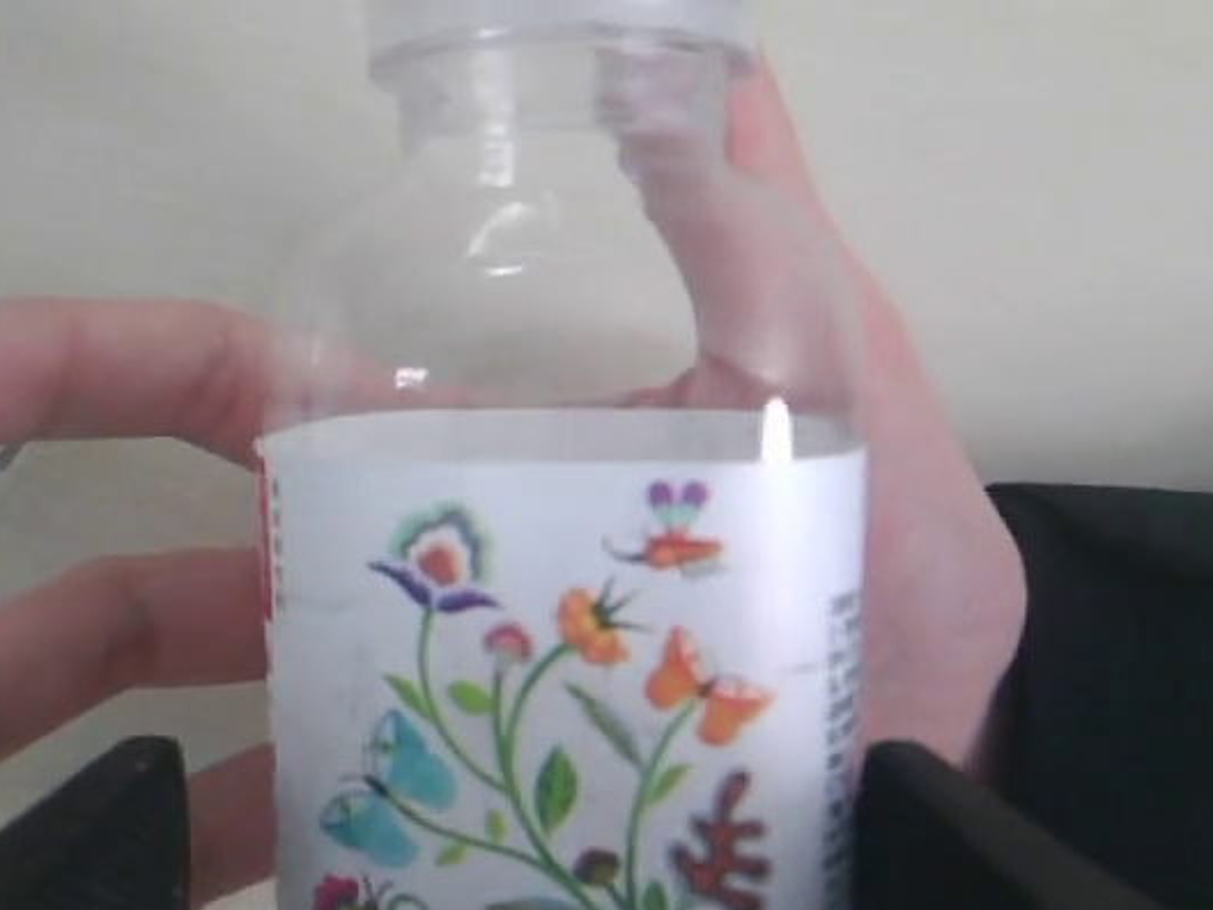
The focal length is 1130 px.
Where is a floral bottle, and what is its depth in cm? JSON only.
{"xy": [563, 465], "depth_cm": 9.0}
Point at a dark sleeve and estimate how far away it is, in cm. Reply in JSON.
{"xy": [1131, 690], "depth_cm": 15.3}
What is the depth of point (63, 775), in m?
0.213
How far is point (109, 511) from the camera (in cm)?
21.0
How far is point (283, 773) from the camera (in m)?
0.104
